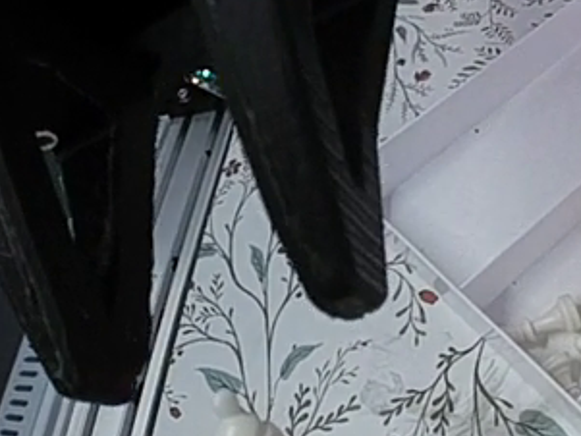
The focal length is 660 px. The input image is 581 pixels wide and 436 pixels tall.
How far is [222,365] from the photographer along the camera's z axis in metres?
0.37

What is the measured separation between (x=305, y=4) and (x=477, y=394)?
0.877 feet

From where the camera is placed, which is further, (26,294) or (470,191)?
(470,191)

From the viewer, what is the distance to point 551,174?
355 mm

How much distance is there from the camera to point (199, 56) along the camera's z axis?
135mm

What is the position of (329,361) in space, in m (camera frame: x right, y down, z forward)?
(0.020, 0.076, 0.345)

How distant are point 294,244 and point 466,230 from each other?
30.0cm

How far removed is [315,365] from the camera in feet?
1.13

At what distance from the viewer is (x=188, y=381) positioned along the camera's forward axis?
37.0 cm

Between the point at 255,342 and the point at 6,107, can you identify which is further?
the point at 255,342

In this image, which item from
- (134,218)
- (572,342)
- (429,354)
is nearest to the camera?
(134,218)

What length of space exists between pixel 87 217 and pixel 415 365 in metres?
0.25

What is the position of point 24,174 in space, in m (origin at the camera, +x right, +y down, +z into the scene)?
(-0.038, -0.006, 0.088)

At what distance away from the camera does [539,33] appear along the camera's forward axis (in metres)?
0.39

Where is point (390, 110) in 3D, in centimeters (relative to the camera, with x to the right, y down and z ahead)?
(6.8, -7.3, 44.1)

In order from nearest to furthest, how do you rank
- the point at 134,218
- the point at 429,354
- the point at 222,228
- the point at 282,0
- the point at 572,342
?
the point at 282,0
the point at 134,218
the point at 572,342
the point at 429,354
the point at 222,228

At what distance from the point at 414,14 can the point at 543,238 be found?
0.818 ft

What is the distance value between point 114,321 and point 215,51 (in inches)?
1.72

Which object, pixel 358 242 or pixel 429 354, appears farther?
pixel 429 354

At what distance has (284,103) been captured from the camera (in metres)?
0.07

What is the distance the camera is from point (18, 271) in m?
0.08

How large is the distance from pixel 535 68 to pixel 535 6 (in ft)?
0.27

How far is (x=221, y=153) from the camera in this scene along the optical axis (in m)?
0.48
